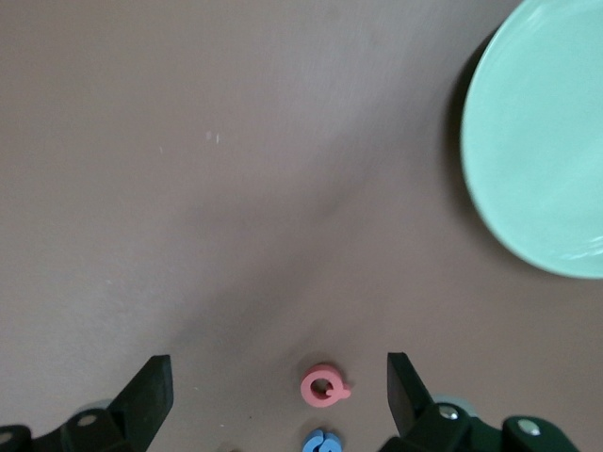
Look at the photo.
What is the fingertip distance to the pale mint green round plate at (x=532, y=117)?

Around 230 mm to the pale mint green round plate.

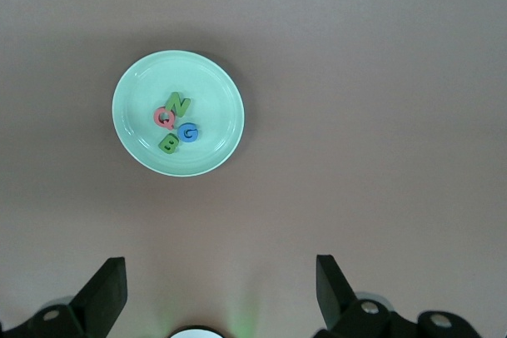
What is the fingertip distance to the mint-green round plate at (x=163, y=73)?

Around 372 mm to the mint-green round plate.

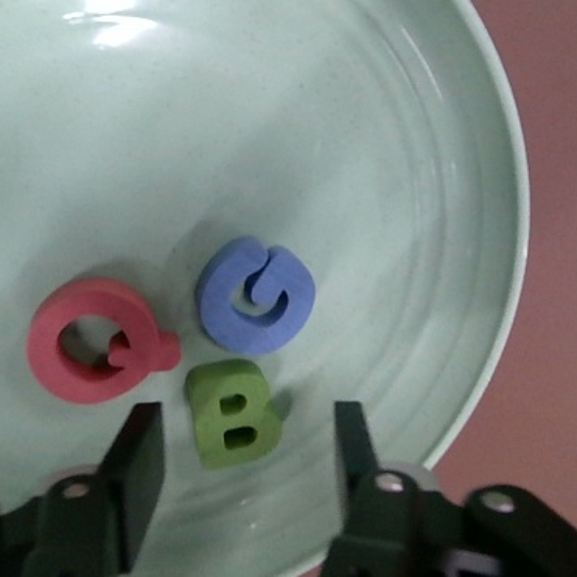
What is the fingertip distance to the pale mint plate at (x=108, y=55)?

Around 104 mm to the pale mint plate.

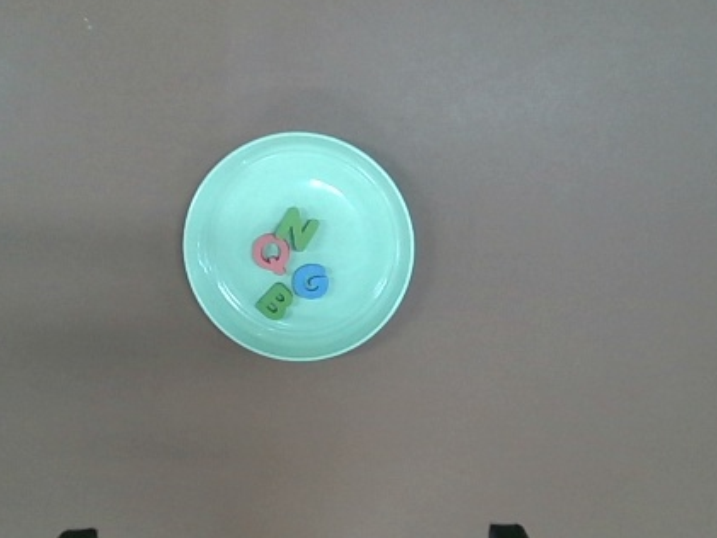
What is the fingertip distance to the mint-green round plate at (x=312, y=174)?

Around 441 mm to the mint-green round plate.

